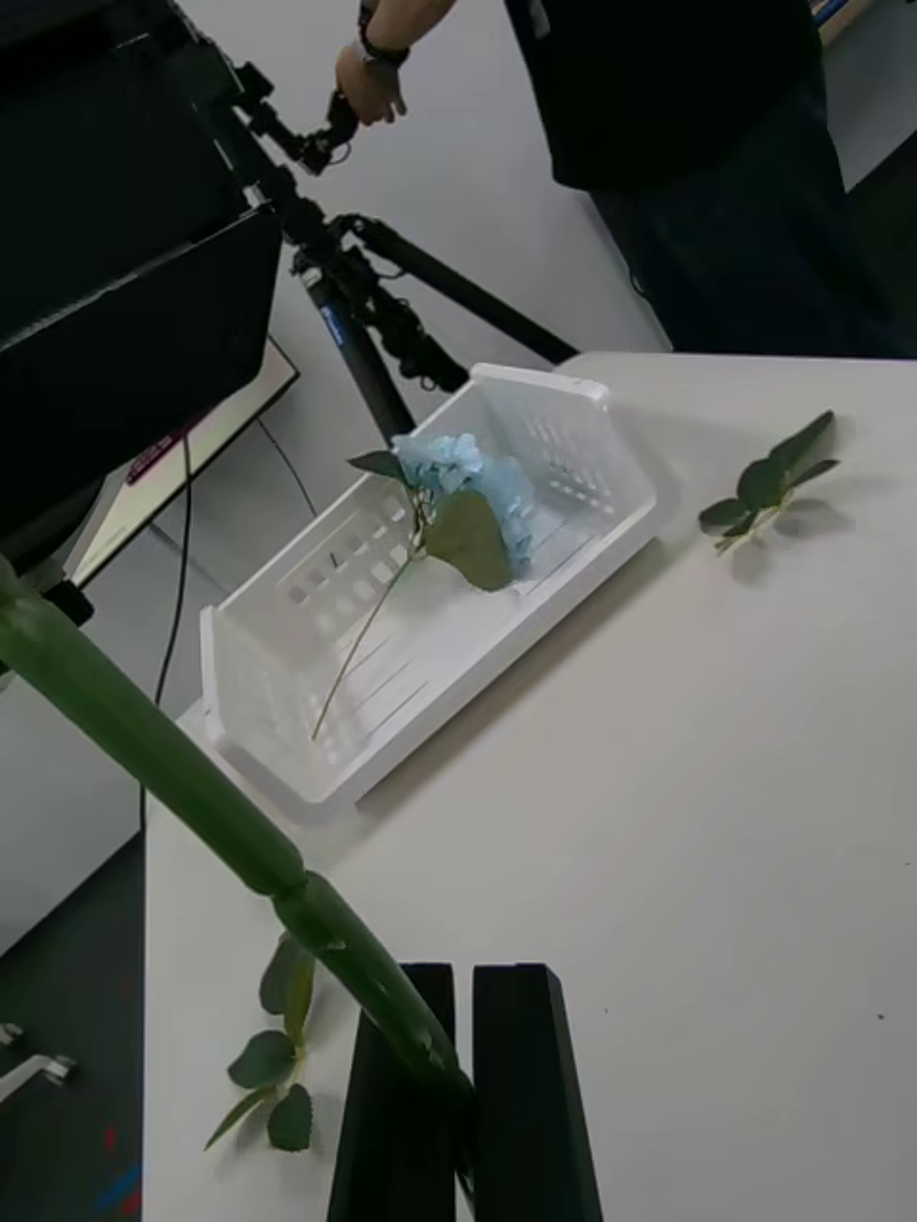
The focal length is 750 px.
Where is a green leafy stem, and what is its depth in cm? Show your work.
Location: (763, 489)
Edge pixels: (711, 534), (831, 433)
Size in pixels = √((831 − 711)² + (534 − 433)²) = 157 px
Actual size ≈ 11.1 cm
Depth = focal length × actual size ÷ size in pixels = 750 × 11.1 ÷ 157 = 53.0 cm
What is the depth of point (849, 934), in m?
0.298
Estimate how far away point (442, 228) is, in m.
2.150
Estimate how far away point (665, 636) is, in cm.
48.4
